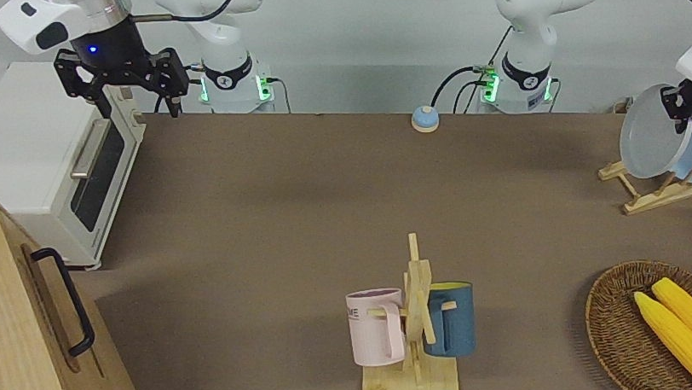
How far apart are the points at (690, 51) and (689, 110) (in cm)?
14.8
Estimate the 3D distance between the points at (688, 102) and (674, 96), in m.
0.03
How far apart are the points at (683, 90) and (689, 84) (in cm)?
1.6
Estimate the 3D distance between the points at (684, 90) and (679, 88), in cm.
1.4
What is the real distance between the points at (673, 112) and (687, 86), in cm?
5.9
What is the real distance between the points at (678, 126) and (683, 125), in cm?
1.0
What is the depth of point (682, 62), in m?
0.78
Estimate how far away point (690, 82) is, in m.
0.85
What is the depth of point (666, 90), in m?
0.90
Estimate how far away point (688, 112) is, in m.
0.90
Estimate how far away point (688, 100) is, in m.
0.89
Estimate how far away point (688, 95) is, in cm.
87.5
